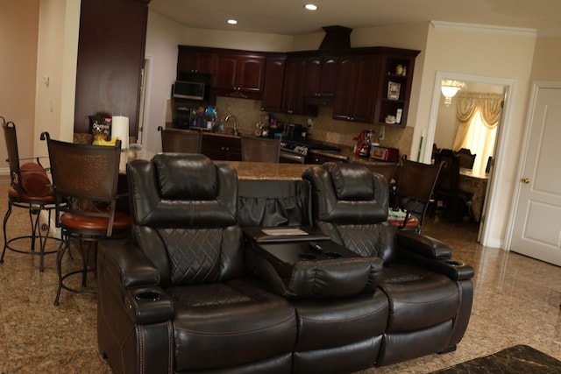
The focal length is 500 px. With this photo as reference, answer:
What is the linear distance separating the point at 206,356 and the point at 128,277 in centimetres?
52

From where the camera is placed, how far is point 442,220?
26.9 feet

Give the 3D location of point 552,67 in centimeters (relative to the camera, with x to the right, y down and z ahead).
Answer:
(333, -146, 608)

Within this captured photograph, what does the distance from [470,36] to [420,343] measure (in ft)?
15.2

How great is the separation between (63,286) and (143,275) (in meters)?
1.48

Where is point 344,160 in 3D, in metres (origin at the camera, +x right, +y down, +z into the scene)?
(0.89, -0.36, 6.89)

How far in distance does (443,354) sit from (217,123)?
6.65 m

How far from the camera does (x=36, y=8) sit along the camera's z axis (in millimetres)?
7402

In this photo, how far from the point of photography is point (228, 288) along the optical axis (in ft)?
9.29

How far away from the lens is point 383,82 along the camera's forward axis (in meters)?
6.68

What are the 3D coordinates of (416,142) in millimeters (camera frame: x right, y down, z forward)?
(1818, -596, 6633)

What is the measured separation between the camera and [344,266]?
2.65 meters

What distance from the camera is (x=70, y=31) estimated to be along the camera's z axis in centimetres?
466

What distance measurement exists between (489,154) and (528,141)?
4.20 m

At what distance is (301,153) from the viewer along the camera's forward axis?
297 inches

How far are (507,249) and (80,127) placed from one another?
544 cm

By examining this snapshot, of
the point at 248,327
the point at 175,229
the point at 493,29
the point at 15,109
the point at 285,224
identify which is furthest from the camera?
the point at 15,109

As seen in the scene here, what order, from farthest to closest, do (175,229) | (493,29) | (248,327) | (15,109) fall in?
(15,109) → (493,29) → (175,229) → (248,327)

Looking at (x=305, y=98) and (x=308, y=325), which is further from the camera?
(x=305, y=98)

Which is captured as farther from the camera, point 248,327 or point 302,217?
point 302,217

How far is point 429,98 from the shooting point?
258 inches

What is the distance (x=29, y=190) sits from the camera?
3.83 metres
